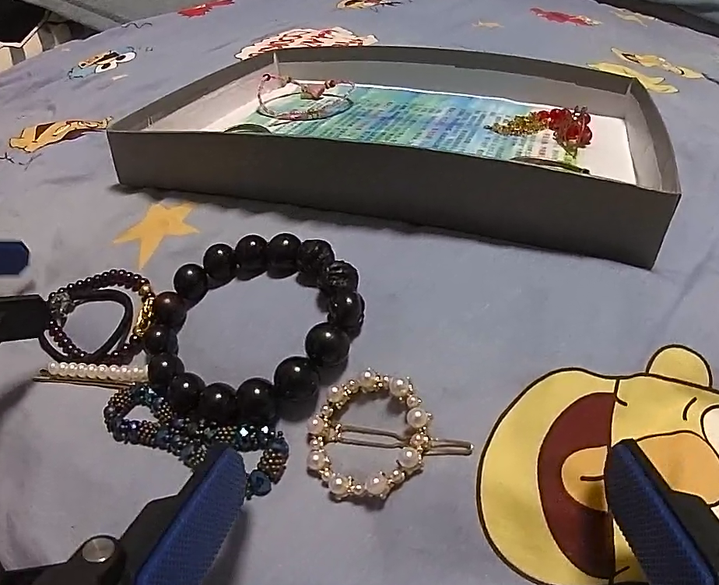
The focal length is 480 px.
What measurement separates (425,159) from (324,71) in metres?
0.24

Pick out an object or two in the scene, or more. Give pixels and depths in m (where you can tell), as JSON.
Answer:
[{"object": "blue cartoon-print cover", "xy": [699, 309], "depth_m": 0.138}, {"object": "big black bead bracelet", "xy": [264, 333]}, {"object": "grey shallow box", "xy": [396, 192], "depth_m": 0.190}, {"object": "round pearl hair clip", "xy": [373, 442], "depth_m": 0.135}, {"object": "dark red bead bracelet", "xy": [100, 309]}]

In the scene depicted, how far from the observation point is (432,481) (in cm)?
12.3

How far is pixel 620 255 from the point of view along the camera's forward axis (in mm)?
164

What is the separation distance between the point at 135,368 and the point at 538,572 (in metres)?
0.16

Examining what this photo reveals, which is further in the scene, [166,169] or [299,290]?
[166,169]

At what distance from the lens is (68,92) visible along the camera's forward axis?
1.570 ft

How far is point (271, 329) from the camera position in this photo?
0.17 m

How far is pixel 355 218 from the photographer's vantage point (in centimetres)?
20.4

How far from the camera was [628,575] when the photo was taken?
9.1cm

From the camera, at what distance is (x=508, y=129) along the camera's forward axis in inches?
10.78

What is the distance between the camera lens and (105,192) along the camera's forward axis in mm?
262

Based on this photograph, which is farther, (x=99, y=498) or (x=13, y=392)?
(x=13, y=392)

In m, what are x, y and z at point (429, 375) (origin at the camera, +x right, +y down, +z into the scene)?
(0.021, 0.025, 0.144)

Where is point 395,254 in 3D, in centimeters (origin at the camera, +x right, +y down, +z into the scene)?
(1.4, -1.5, 18.3)

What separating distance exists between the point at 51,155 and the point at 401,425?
33.8 cm

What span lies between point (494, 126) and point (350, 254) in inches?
5.98

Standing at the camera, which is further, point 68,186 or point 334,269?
point 68,186
